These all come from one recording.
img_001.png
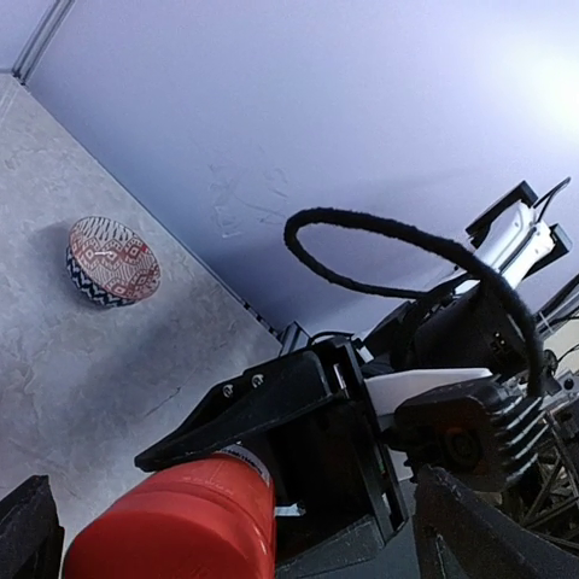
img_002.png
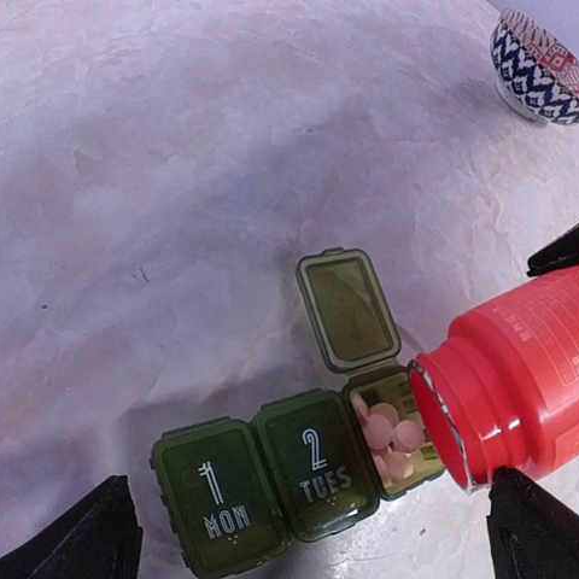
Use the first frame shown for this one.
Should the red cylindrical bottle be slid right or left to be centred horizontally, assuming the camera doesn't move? Right
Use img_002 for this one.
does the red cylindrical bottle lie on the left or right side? Right
